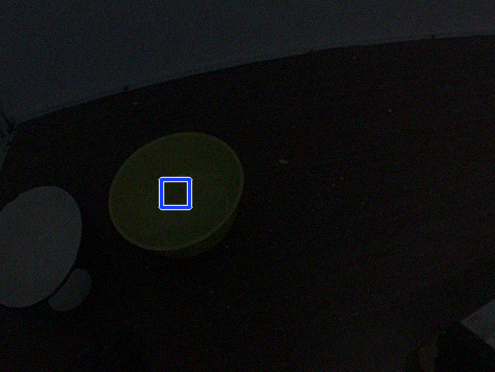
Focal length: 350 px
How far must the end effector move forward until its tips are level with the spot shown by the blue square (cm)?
20.7 centimetres

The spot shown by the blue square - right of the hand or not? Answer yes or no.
No

